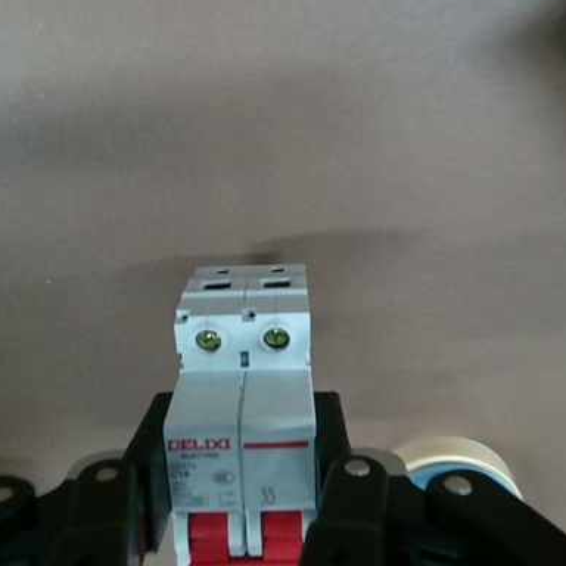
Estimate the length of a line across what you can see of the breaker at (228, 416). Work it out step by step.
Actual span: about 3.7 cm
Opposite edges: (166, 419), (315, 413)
Span in the image = sqrt((315 - 166)^2 + (419 - 413)^2) = 149 px
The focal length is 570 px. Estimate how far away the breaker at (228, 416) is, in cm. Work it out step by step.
Depth = focal length * actual span / span in the image = 570 * 3.7 / 149 = 14.2 cm
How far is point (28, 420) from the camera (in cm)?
24.4
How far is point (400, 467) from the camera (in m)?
0.152
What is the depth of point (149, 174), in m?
0.210
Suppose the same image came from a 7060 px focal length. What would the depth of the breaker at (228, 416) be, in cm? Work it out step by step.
Depth = focal length * actual span / span in the image = 7060 * 3.7 / 149 = 175.3 cm
